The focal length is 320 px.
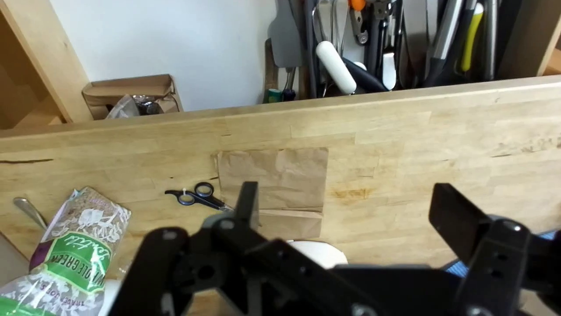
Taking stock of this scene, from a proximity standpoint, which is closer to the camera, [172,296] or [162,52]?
[172,296]

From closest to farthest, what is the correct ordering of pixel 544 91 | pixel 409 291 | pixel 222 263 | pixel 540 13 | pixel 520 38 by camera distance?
1. pixel 409 291
2. pixel 222 263
3. pixel 544 91
4. pixel 540 13
5. pixel 520 38

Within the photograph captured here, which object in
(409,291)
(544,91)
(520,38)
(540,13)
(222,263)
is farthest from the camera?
(520,38)

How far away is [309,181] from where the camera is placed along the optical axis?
51.0cm

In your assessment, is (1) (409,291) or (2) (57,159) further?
(2) (57,159)

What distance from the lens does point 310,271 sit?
3.36 inches

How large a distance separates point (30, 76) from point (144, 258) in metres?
1.715

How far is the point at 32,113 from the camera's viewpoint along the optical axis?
0.536m

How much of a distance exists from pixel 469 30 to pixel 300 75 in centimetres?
29.1

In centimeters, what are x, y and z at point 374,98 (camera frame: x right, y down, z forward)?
(12.4, -8.1, 43.4)

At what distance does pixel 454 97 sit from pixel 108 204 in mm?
521

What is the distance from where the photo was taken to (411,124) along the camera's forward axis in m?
0.455

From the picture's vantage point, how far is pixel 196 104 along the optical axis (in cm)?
63.0

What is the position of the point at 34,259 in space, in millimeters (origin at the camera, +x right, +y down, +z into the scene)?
(-302, 122, 393)

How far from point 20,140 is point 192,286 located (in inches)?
18.01

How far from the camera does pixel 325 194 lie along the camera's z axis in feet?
1.745

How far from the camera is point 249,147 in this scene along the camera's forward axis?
0.463m

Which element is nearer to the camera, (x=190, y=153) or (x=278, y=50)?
(x=190, y=153)

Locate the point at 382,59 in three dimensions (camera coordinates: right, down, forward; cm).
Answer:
(17.7, -17.7, 56.9)

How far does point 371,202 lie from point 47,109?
0.560 metres

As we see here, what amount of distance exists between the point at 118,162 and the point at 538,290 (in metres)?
0.483

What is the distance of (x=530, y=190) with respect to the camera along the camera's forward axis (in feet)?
1.817

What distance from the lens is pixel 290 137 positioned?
0.457m
